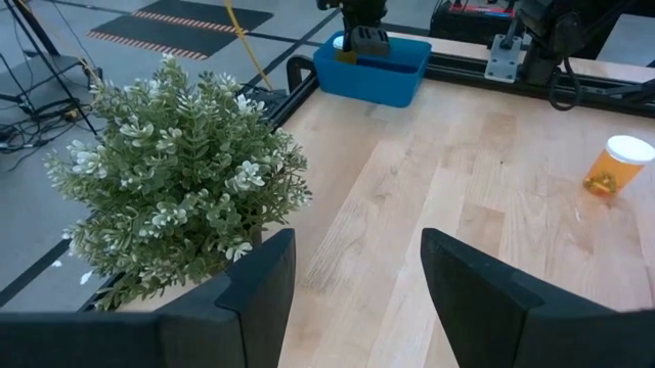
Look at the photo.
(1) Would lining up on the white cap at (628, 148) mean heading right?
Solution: Yes
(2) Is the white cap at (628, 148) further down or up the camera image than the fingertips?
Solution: Up
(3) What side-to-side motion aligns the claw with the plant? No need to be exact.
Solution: 11 centimeters left
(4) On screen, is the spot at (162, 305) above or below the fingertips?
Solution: Below
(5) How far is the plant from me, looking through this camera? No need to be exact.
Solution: 23 centimeters
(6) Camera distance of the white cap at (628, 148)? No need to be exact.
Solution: 38 centimeters
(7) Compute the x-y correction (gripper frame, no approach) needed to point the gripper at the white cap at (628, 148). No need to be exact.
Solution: 33 centimeters right; 3 centimeters down
